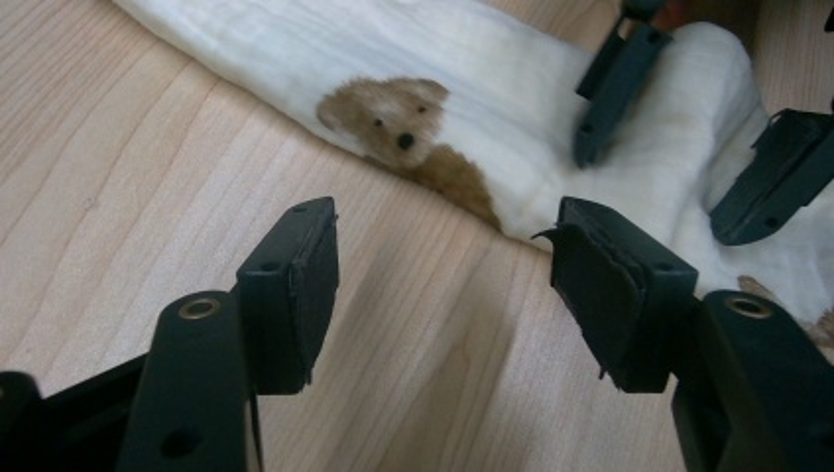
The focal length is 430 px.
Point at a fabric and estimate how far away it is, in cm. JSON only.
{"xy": [427, 83], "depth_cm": 13.4}
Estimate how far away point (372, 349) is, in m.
0.115
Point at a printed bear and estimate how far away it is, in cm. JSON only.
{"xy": [380, 113], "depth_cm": 12.9}
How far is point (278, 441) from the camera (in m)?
0.105
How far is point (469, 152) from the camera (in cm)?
12.7
